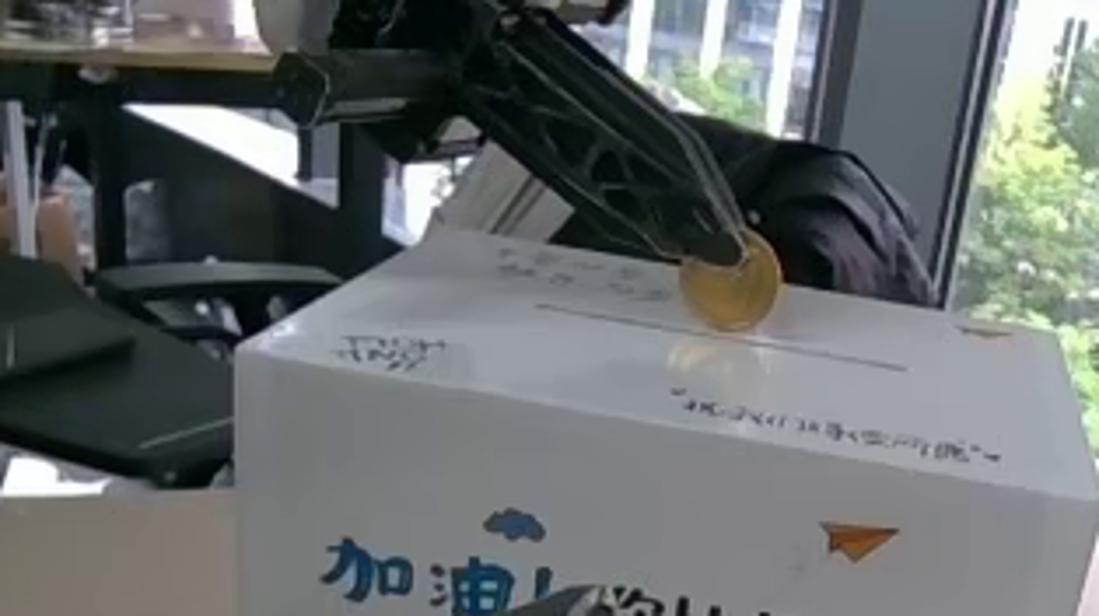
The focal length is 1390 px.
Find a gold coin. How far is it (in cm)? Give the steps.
Position in the image: (729, 295)
Edges: (691, 306), (779, 264)
Size in pixels = √((779 - 691)² + (306 - 264)²) = 98 px
Real size ≈ 2.3 cm
Distance from the camera = focal length · real size / size in pixels = 1390 · 2.3 / 98 = 32.6 cm
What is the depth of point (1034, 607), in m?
0.275
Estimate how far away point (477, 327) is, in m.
0.300
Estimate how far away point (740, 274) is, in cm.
31.5
